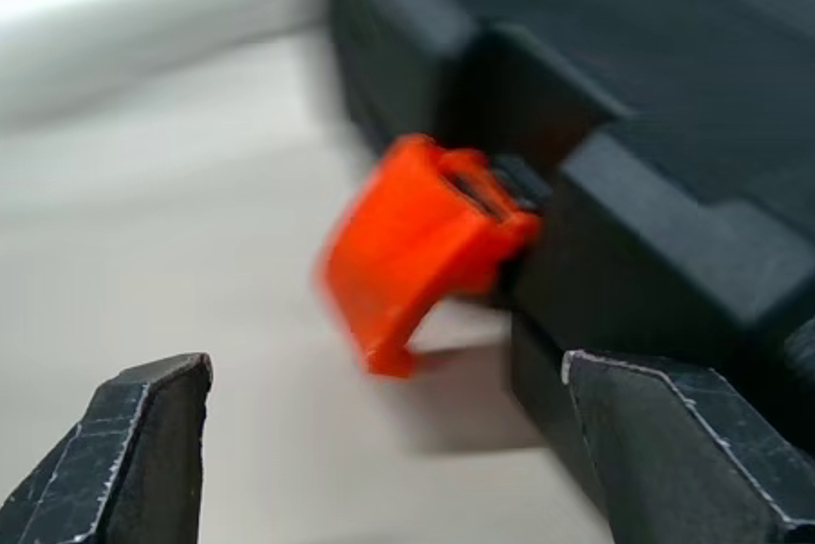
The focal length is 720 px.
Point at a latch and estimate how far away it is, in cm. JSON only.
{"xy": [423, 262], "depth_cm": 11.1}
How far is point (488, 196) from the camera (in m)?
0.11
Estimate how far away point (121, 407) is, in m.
0.08
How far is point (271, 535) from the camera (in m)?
0.12
